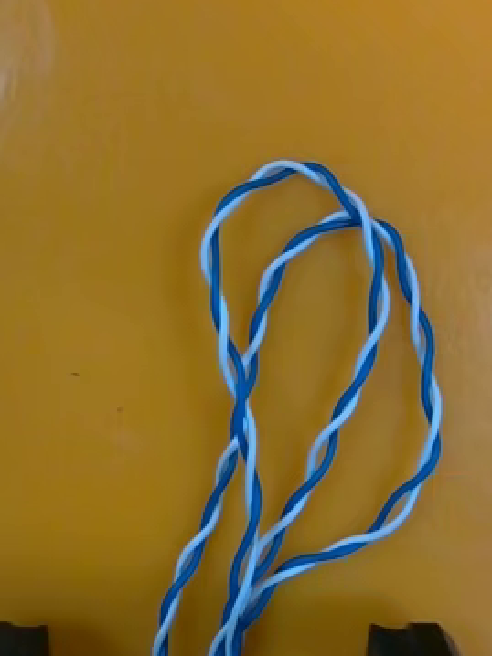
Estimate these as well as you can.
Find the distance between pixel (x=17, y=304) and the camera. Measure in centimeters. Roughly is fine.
10 cm, roughly.
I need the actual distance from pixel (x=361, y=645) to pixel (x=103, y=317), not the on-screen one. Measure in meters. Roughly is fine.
Just about 0.06 m.
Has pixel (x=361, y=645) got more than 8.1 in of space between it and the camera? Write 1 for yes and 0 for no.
0
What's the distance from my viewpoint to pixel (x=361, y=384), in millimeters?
103 mm, roughly.
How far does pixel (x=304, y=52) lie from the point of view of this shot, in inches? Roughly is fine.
Looks like 4 in.
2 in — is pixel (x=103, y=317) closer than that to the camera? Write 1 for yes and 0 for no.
0
